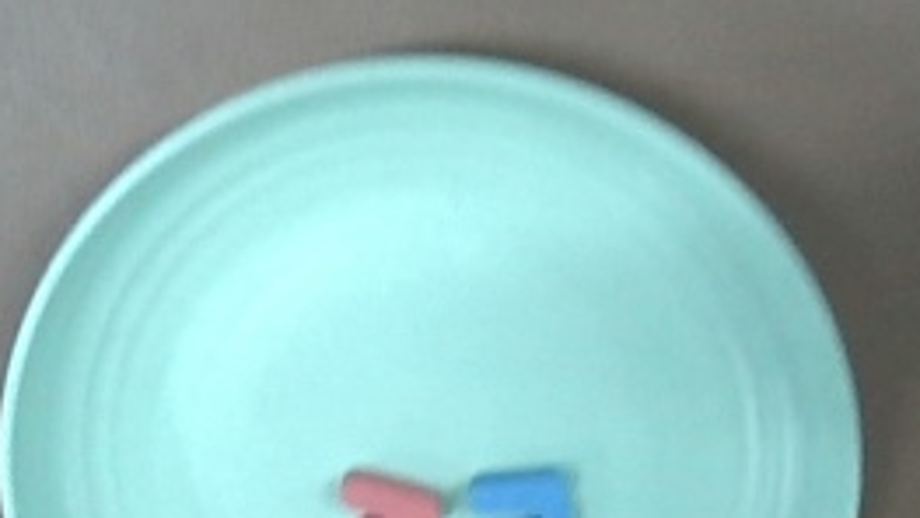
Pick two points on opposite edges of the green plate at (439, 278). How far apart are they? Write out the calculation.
Actual size ≈ 19.7 cm
Edges: (1, 458), (858, 458)
Size in the image = 858 - 1 = 857 px
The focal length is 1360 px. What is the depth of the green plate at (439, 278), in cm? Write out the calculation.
Distance from the camera = focal length * actual size / size in the image = 1360 * 19.7 / 857 = 31.3 cm
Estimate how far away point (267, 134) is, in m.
0.296
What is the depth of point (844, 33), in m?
0.306
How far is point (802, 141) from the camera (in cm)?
31.4
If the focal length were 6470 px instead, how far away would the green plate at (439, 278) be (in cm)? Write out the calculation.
Distance from the camera = focal length * actual size / size in the image = 6470 * 19.7 / 857 = 148.7 cm
